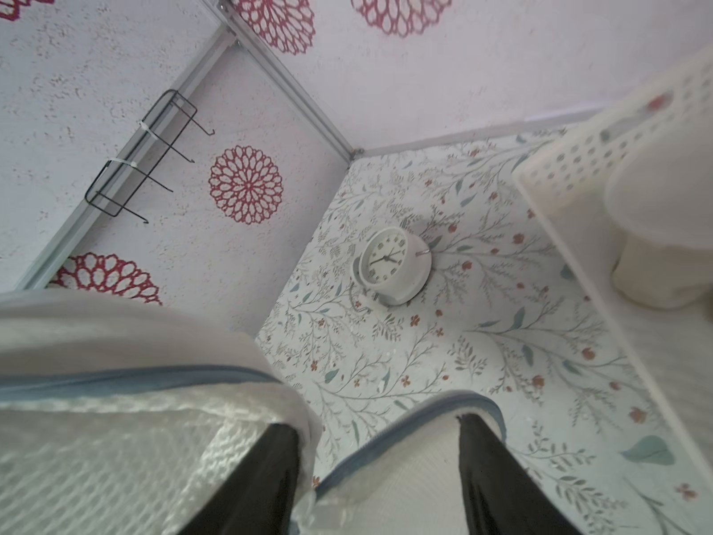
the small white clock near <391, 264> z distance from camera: 18.1 in
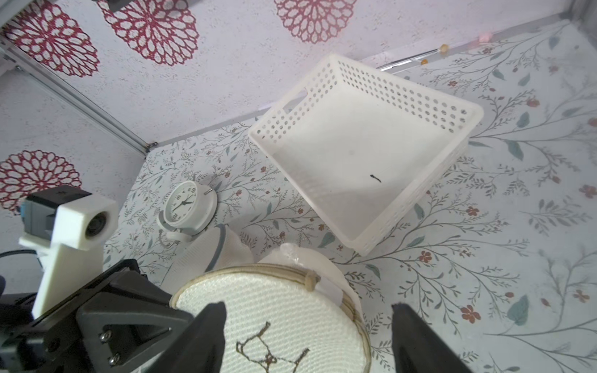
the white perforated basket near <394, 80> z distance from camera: 16.3 in
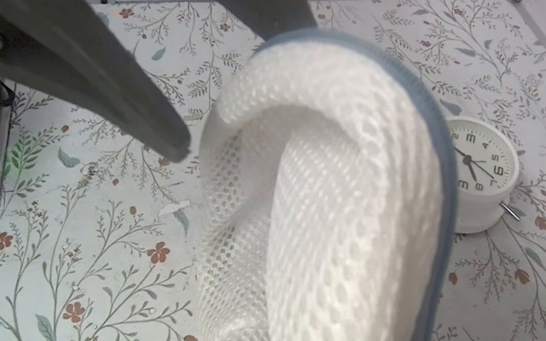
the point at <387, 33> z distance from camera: 23.9 in
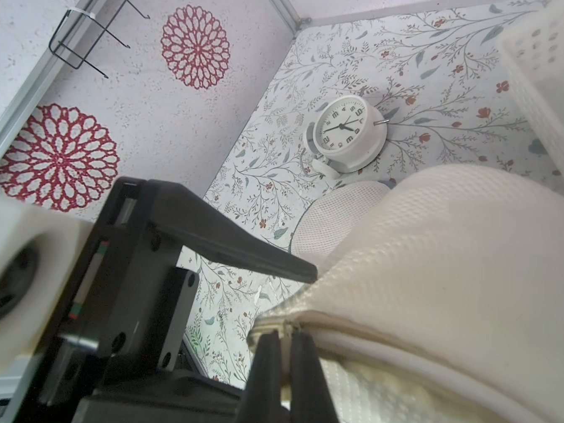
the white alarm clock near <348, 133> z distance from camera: 17.2 in
